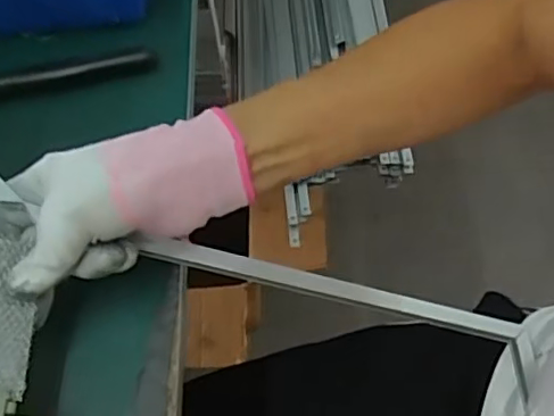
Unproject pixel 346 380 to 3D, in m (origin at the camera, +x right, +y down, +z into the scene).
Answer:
(0.057, 0.142, 0.525)

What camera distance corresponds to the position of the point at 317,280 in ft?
1.32

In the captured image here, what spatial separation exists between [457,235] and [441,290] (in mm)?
110

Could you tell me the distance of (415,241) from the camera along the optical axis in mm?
1107

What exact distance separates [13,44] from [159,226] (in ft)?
0.87

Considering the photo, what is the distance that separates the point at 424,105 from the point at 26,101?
0.30 meters

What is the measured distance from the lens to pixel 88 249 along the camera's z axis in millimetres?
348

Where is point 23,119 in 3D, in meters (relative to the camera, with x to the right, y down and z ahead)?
(-0.193, -0.067, 0.488)

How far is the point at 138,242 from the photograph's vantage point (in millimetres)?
367

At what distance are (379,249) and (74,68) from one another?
72.7 cm

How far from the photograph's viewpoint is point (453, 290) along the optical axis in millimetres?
1145

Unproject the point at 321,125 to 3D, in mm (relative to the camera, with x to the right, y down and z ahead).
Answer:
(26, -48, 370)

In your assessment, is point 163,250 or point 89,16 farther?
point 89,16

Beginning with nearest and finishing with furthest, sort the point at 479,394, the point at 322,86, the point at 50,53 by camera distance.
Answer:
the point at 322,86 → the point at 479,394 → the point at 50,53

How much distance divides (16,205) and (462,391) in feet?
1.10

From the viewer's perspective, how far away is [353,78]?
0.38 meters

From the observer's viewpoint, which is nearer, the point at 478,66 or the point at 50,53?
the point at 478,66

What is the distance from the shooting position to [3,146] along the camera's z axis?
19.14 inches

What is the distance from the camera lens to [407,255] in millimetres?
1117

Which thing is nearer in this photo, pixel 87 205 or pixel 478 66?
pixel 87 205

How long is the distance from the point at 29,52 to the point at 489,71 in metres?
0.36

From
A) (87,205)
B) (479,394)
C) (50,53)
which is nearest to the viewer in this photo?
(87,205)

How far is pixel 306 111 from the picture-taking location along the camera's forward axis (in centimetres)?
36.8
